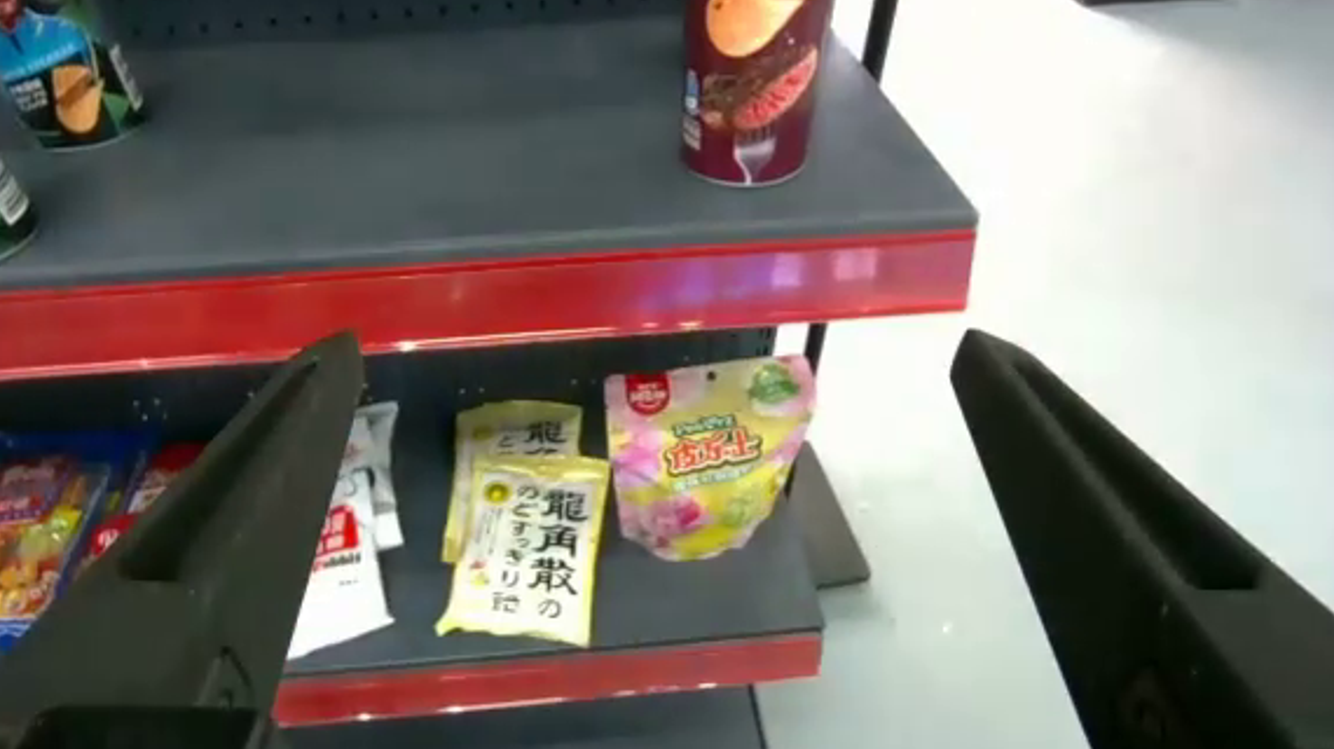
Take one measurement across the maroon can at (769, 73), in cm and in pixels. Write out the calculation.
Physical size ≈ 6.0 cm
Edge pixels: (686, 70), (815, 75)
Size in pixels = sqrt((815 - 686)^2 + (75 - 70)^2) = 129 px
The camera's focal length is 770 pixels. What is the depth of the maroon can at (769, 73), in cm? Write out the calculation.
Depth = focal length * physical size / size in pixels = 770 * 6.0 / 129 = 35.8 cm
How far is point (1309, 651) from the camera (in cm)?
7.1
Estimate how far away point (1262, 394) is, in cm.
166.5
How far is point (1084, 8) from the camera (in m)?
2.88
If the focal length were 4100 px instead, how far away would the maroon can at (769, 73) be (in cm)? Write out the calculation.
Depth = focal length * physical size / size in pixels = 4100 * 6.0 / 129 = 190.7 cm
